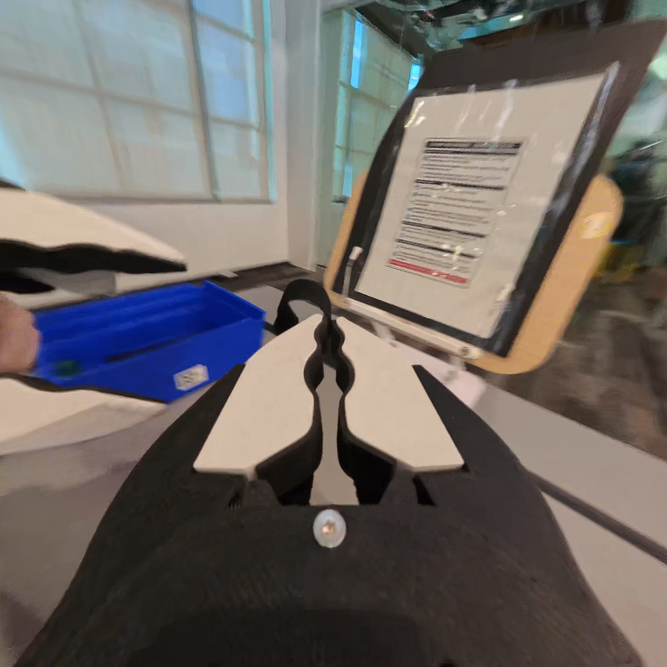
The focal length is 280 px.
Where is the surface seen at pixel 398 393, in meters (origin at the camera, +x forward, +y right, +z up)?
(0.084, 0.020, -0.018)

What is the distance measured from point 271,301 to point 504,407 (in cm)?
60.2

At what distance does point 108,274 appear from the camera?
13.0cm

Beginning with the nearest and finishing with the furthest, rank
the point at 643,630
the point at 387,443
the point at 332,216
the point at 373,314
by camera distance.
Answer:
the point at 387,443 < the point at 643,630 < the point at 373,314 < the point at 332,216

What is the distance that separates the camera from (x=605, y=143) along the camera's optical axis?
0.282 m

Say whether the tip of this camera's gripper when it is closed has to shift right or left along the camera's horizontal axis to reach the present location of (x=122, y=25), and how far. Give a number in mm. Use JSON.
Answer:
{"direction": "left", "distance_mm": 1499}

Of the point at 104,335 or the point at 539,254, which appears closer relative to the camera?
the point at 539,254

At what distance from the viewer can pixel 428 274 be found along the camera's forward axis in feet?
1.282

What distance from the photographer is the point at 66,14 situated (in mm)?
1792

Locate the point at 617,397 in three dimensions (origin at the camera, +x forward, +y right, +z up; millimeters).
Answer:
(1675, 1702, -386)

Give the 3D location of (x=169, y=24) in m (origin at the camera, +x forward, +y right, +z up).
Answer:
(2.172, -1.271, 2.401)

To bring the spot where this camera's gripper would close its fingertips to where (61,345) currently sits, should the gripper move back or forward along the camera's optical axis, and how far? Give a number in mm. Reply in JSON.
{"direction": "forward", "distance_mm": 300}

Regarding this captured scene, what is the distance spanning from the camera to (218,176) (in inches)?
111.43

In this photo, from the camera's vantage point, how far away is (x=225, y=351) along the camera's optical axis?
0.455 m

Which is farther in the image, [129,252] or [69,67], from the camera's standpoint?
[69,67]

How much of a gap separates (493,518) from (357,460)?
3.0cm

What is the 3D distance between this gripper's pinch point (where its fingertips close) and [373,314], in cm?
29.1

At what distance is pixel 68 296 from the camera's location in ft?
7.274

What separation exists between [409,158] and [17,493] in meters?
0.619

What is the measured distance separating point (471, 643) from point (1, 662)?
1.162 feet

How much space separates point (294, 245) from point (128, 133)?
6.149 ft

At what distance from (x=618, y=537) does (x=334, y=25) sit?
4105 millimetres

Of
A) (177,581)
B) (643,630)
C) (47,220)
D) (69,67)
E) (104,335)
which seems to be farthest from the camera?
(69,67)

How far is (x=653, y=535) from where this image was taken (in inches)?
11.91

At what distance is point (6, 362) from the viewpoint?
0.137 metres

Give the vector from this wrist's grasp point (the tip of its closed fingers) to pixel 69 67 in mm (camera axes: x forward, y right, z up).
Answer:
(1732, -1768, 1777)

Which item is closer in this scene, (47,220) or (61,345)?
(47,220)
